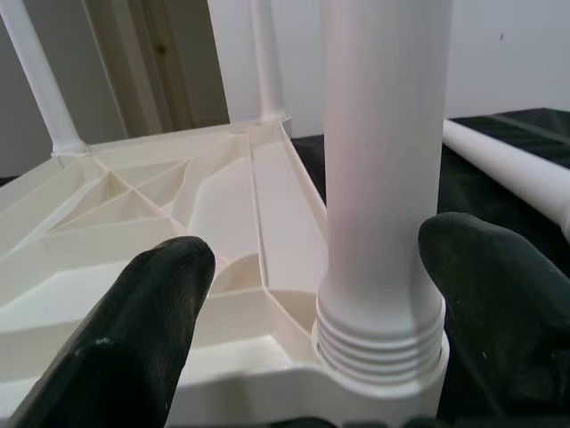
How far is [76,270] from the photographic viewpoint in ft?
0.855

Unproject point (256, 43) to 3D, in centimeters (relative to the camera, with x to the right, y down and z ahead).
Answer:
(-4.6, -23.8, 51.6)

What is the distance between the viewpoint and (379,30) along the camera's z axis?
0.286ft

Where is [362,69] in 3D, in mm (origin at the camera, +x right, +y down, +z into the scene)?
(19, -35, 92)

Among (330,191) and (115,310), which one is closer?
(115,310)

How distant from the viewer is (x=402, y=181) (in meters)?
0.099

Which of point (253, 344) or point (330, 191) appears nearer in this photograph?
point (330, 191)

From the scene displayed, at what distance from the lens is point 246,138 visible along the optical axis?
19.15 inches

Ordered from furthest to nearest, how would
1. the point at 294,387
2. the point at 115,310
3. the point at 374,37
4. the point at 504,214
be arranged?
1. the point at 504,214
2. the point at 294,387
3. the point at 374,37
4. the point at 115,310

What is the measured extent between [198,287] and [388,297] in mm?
58

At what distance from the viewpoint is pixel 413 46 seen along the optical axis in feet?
0.288

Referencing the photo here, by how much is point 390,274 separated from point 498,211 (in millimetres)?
257

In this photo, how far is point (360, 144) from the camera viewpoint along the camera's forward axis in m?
0.098

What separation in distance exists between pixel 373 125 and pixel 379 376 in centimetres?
8.1

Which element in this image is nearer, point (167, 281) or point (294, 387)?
point (167, 281)

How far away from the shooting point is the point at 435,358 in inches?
4.76

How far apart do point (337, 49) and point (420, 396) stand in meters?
0.112

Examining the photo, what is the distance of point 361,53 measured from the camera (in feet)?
0.297

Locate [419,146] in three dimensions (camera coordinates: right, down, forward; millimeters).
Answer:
(35, -17, 96)

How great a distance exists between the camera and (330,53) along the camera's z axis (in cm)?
9.7

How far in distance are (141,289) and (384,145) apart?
68mm

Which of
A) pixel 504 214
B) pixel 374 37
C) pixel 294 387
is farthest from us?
pixel 504 214

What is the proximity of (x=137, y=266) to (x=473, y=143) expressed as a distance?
1.357 ft
